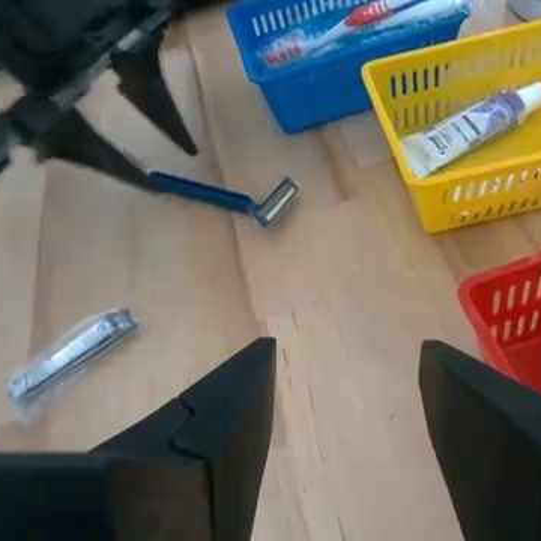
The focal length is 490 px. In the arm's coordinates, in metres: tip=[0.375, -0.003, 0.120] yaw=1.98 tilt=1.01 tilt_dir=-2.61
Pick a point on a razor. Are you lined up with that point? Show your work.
Razor: at (211, 191)
Spot straight below the gripper: (392, 494)
Error right in the picture: about -0.102 m
Error up in the picture: about 0.192 m
Picture right, in the arm's axes = (cos(yaw), sin(yaw)) = (cos(1.98), sin(1.98)) = (-0.398, 0.917)
Picture up, in the arm's axes = (-sin(yaw), cos(yaw)) = (-0.917, -0.398)
Move = error right * picture right + error up * picture up = -0.102 * (-0.398, 0.917) + 0.192 * (-0.917, -0.398) = (-0.135, -0.170) m
New position = tip + move = (0.375, -0.003) + (-0.135, -0.170) = (0.240, -0.173) m
Length of the move = sqrt((-0.135)^2 + (-0.170)^2) = 0.217 m
Lined up (within 0.02 m)? 0.217 >= 0.02, so no
